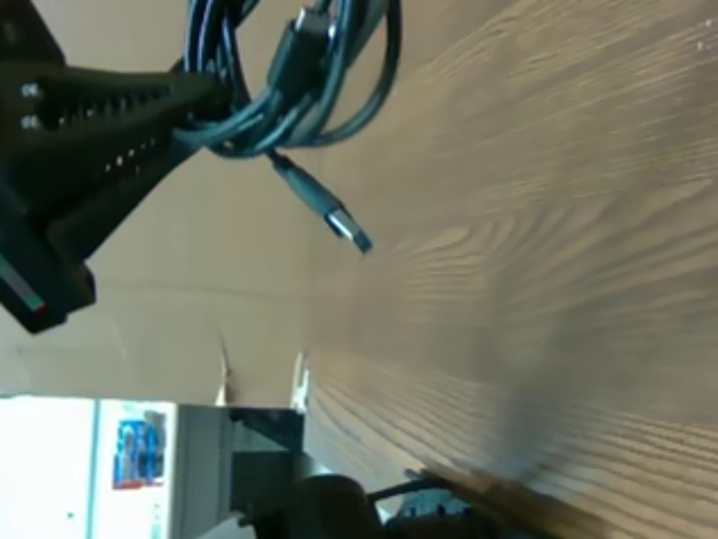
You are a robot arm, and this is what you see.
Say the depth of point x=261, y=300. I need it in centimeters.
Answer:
Close to 99.9 cm.
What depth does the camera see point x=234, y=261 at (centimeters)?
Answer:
Looks like 99.5 cm.
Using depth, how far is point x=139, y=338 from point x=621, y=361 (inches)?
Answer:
roughly 27.5 in
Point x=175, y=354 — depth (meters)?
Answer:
The camera is 0.961 m from point x=175, y=354.
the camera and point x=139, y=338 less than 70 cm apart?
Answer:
No.
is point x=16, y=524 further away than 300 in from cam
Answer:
No.
